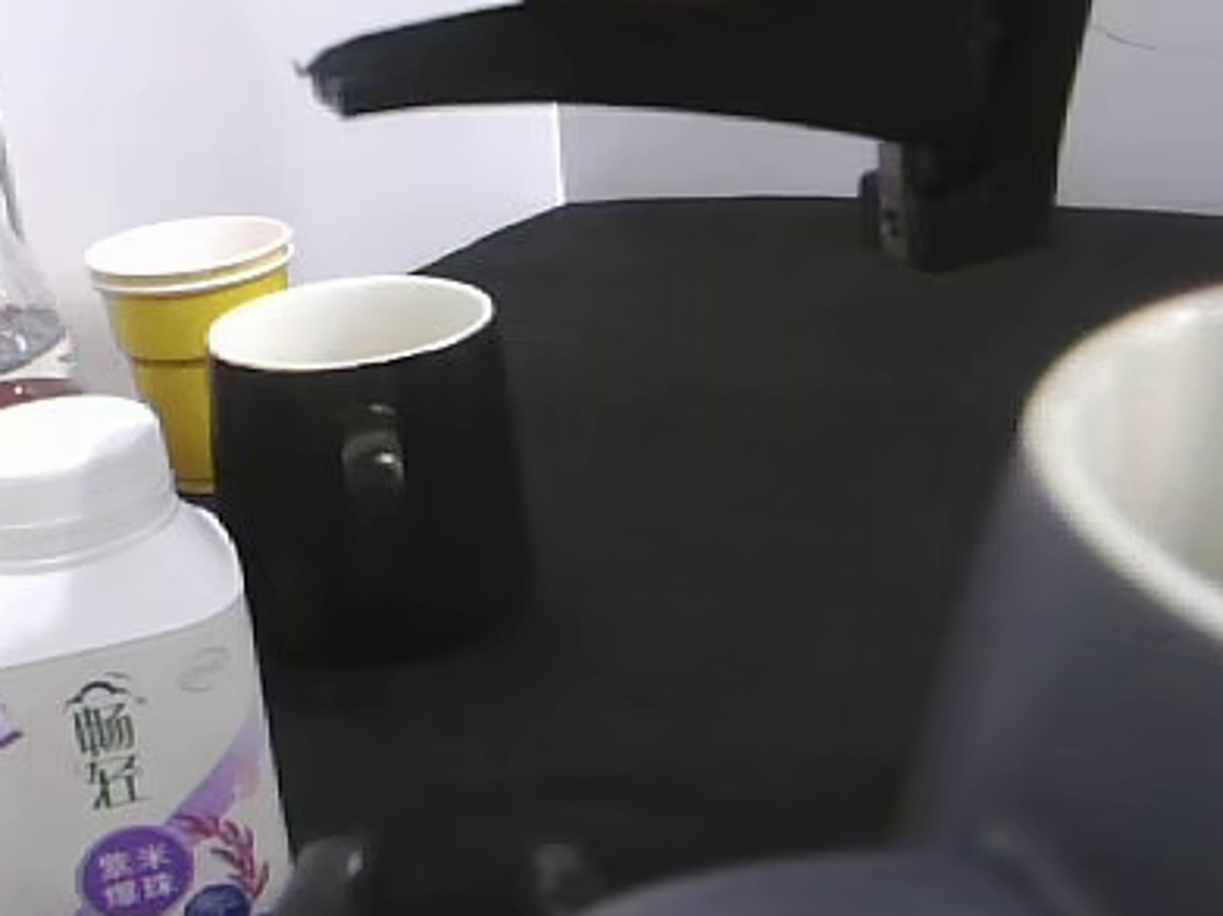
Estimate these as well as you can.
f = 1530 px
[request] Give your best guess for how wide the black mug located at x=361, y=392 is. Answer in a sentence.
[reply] I'd estimate 8.0 cm.
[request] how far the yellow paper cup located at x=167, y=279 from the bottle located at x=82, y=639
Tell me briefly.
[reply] Close to 27.3 cm.
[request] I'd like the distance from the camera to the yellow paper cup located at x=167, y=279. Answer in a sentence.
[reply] It's roughly 50.0 cm from the lens.
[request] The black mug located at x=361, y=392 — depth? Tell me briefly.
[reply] About 38.6 cm from the camera.
